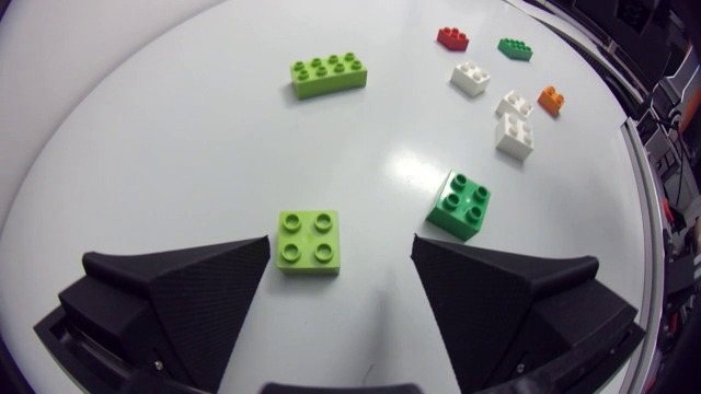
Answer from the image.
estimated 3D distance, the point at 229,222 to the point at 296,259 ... 0.059m
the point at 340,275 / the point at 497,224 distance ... 0.113m
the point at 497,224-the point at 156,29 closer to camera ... the point at 497,224
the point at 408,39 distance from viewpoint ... 0.279m
